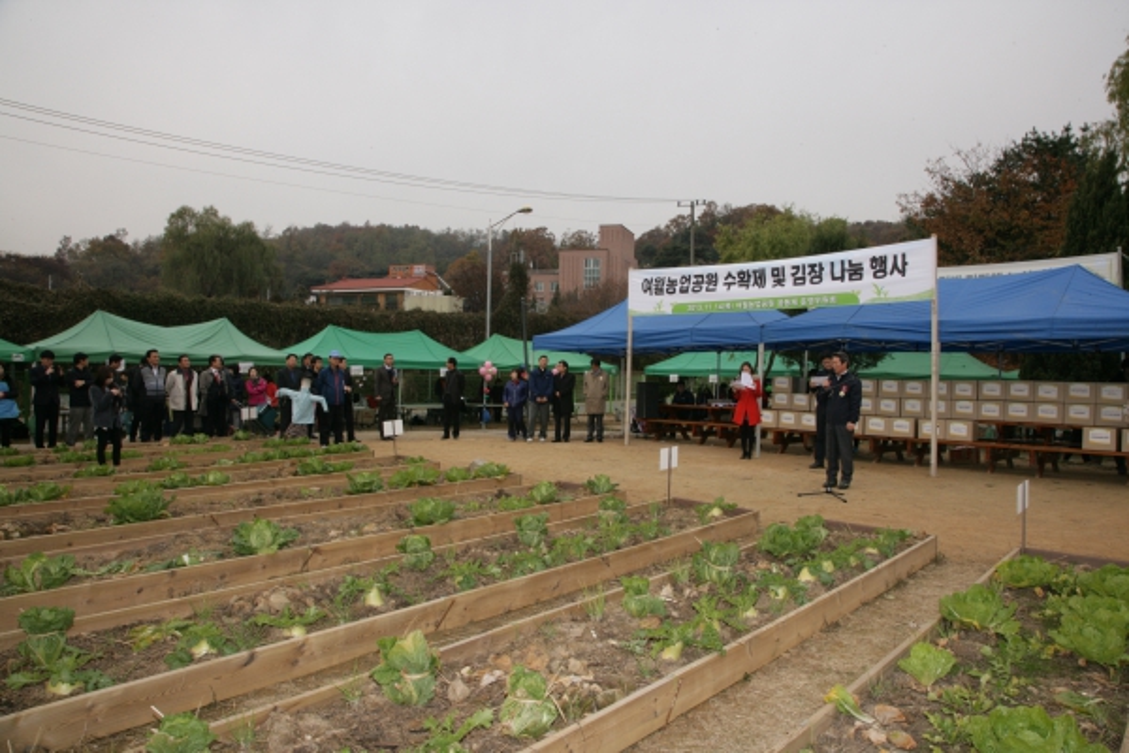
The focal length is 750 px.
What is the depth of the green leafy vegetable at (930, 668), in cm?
359.0
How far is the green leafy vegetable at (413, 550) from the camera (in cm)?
553.3
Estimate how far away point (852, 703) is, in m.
3.236
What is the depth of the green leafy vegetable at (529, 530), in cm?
625.4
